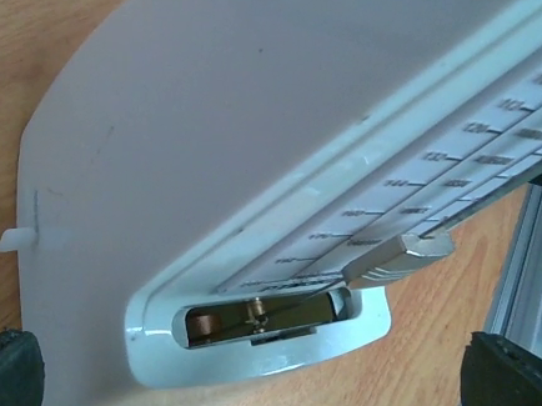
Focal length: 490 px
In this picture, how far from the camera is point column 255, row 128? Tell me briefly. Maybe 7.3 centimeters.
What's the camera depth reading for point column 376, row 277? Tell me briefly. Close to 9.2 centimeters.
point column 316, row 206 vs point column 76, row 74, which is further away
Tell me briefly. It's point column 76, row 74.
From this vantage point, how far off is point column 84, row 31? Tell me briefly. 19.4 centimeters or so.
